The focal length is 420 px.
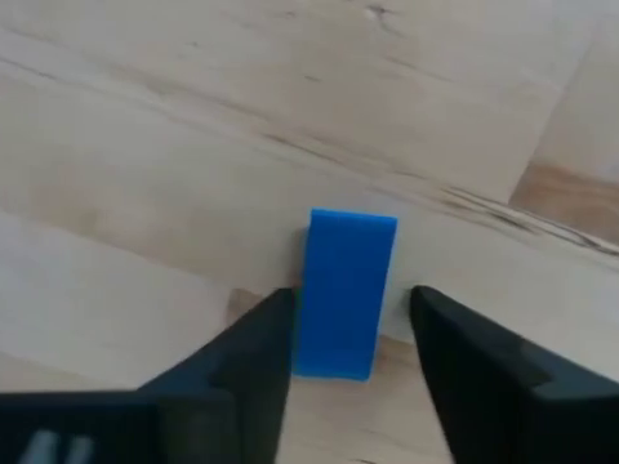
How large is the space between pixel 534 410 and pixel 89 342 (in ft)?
0.33

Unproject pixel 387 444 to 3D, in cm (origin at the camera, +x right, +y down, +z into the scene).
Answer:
(2.2, 5.9, 11.5)

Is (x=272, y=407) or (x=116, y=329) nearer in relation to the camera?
(x=272, y=407)

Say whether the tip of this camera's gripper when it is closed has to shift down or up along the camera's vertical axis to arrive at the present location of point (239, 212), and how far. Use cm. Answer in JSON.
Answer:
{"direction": "up", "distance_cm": 2.3}

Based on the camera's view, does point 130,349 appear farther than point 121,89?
Yes

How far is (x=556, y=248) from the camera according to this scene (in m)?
0.09

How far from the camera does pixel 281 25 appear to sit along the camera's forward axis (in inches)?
3.19

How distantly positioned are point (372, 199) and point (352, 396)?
2.13 inches

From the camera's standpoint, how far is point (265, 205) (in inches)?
3.68

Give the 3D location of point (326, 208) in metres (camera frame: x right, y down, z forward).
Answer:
(0.004, -0.005, 0.093)

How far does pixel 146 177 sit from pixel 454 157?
67 millimetres

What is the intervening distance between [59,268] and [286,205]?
0.06m

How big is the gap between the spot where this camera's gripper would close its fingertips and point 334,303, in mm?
16

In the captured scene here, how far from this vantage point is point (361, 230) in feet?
0.29

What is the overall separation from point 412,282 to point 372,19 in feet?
0.19

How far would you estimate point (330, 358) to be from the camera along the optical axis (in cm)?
10.0

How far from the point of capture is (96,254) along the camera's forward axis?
0.10 meters

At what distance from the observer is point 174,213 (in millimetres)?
95

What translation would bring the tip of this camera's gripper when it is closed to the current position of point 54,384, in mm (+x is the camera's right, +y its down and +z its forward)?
(-81, 22, 3)

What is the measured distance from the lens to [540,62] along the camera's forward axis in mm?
81

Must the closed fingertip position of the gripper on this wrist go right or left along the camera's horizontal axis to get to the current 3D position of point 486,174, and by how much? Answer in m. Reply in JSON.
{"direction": "right", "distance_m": 0.025}

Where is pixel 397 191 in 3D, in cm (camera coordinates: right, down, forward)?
(1.9, -0.9, 9.1)

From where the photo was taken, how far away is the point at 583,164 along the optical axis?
0.09m
